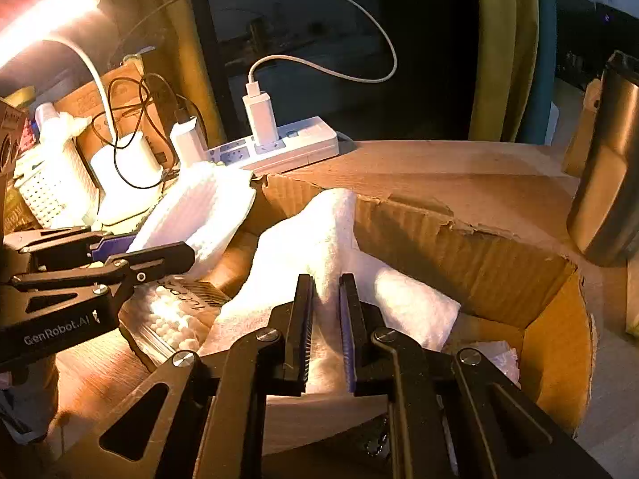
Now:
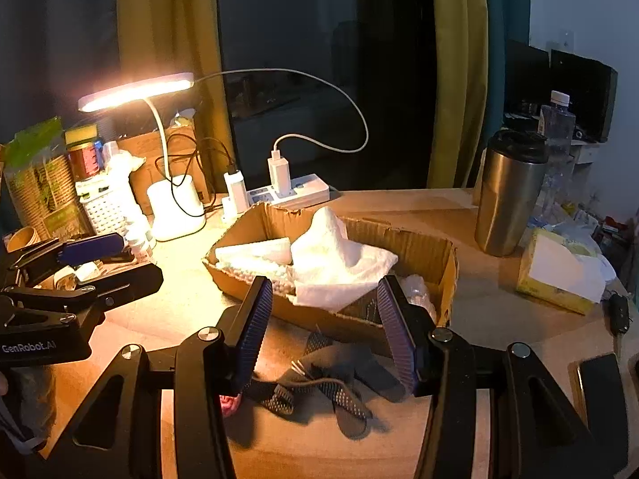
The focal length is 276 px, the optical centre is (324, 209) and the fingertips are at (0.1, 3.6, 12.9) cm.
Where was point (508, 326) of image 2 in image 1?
[610, 396]
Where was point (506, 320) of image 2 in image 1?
[609, 389]
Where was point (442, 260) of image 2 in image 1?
[546, 292]
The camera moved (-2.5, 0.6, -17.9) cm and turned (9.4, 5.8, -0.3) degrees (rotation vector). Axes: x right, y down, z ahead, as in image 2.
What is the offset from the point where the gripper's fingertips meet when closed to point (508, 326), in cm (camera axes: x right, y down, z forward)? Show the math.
Same point in image 1: (610, 396)
Lens distortion: too large to triangulate
Depth by eye ≈ 24.0 cm
Right of the camera ≈ 20.9 cm
Down from the camera ≈ 13.2 cm
From the fingertips = (right, down, depth) - fingertips = (20.9, 13.2, 24.0) - (0.1, 3.6, 12.9) = (20.8, 9.6, 11.1) cm
Would the fingertips close on that exact spot? no
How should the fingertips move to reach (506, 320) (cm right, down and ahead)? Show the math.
Same point in image 1: (609, 389)
Lens distortion: too large to triangulate
Depth by eye ≈ 24.8 cm
Right of the camera ≈ 21.0 cm
Down from the camera ≈ 12.8 cm
From the fingertips = (right, down, depth) - fingertips = (21.0, 12.8, 24.8) - (0.1, 3.6, 12.9) = (20.9, 9.2, 11.9) cm
Would the fingertips close on that exact spot? no
